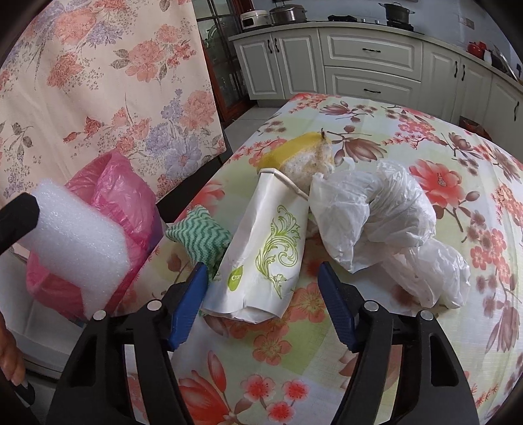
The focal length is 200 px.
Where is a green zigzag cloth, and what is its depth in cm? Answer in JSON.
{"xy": [206, 241], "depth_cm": 13.6}
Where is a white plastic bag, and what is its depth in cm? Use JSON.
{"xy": [369, 216], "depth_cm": 10.3}
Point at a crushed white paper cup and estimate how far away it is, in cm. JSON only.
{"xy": [253, 283], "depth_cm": 10.5}
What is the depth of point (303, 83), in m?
1.345
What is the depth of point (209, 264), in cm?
13.3
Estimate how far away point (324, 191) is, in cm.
11.2
